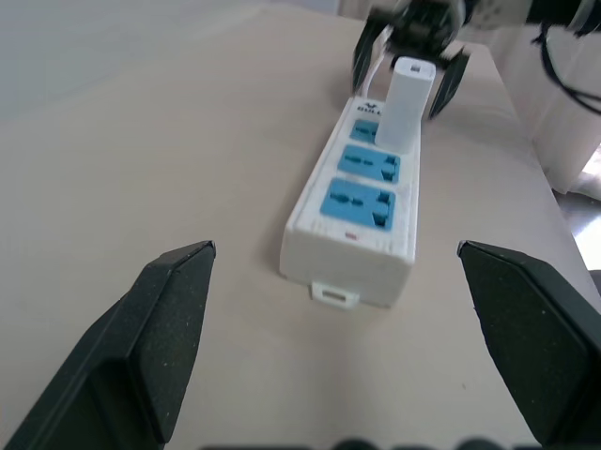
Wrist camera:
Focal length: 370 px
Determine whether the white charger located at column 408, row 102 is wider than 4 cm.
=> no
